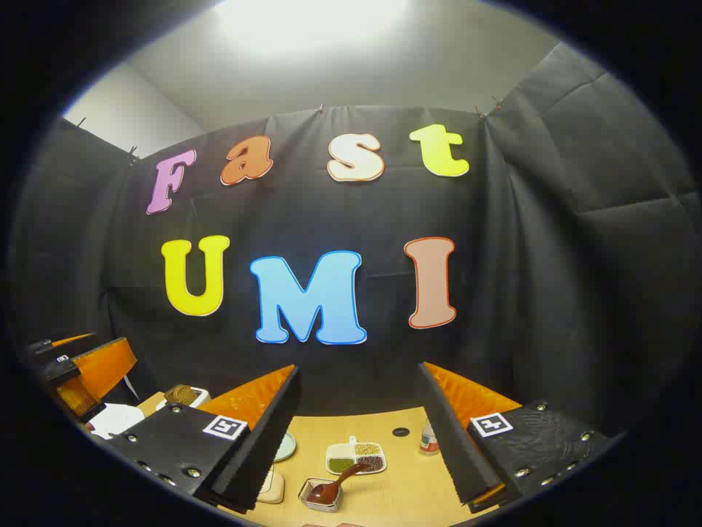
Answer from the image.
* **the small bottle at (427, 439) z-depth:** 388 mm
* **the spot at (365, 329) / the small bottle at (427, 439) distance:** 397 mm
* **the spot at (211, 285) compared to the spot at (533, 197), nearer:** the spot at (533, 197)
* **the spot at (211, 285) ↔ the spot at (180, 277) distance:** 148 mm
